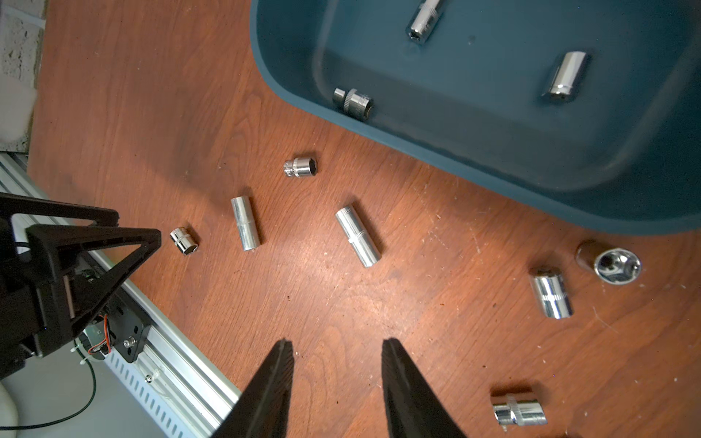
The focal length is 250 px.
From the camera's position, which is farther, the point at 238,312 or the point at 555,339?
the point at 238,312

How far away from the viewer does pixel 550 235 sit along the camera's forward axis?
0.160 m

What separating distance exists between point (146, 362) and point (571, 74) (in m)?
0.486

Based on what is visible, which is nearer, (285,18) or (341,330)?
(285,18)

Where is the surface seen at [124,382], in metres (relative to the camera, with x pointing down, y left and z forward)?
(0.214, 0.300, 0.339)

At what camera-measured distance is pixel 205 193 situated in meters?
0.259

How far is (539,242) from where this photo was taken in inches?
6.38

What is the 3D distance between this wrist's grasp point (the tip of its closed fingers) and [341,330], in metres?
0.132

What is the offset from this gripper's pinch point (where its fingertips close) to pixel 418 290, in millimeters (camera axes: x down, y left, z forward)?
(4, -60, 97)

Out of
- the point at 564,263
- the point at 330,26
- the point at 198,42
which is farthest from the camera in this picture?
the point at 198,42

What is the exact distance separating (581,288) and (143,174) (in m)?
0.416

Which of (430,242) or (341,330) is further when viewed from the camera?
(341,330)

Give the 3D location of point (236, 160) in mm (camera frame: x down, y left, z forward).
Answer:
(-51, 102, 240)

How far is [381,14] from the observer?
0.177 meters

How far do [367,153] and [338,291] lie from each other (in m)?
0.113

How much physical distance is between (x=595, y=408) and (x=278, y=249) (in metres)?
0.255

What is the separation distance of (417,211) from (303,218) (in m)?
0.098

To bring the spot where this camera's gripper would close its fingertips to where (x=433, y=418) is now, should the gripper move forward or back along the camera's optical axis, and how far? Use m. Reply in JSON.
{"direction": "back", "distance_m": 0.031}

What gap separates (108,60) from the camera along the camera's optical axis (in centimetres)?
28.8

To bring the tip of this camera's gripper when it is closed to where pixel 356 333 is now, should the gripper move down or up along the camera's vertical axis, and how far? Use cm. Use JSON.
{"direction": "down", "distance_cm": 4.4}

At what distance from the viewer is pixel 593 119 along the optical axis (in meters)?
0.144

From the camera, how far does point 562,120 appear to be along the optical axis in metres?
0.149

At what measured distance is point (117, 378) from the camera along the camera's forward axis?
34.8cm

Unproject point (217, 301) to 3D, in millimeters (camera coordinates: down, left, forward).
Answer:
(87, 135, 268)

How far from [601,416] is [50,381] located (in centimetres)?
57.5

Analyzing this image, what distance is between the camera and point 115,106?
0.291 meters

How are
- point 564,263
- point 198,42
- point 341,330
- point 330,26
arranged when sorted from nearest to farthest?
point 564,263, point 330,26, point 341,330, point 198,42
